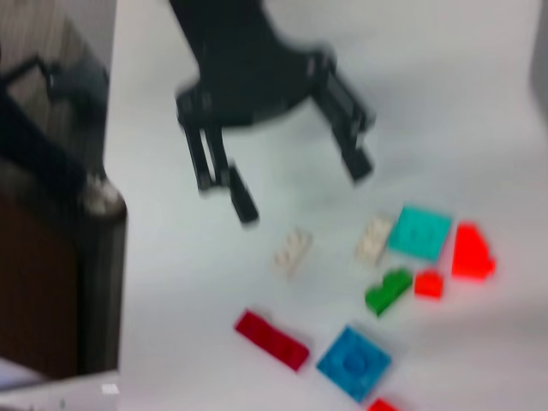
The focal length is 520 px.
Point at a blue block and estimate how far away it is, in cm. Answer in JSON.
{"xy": [354, 363], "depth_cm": 28.6}
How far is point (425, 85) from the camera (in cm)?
39.0
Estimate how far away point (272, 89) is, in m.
0.236
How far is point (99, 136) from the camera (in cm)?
152.5
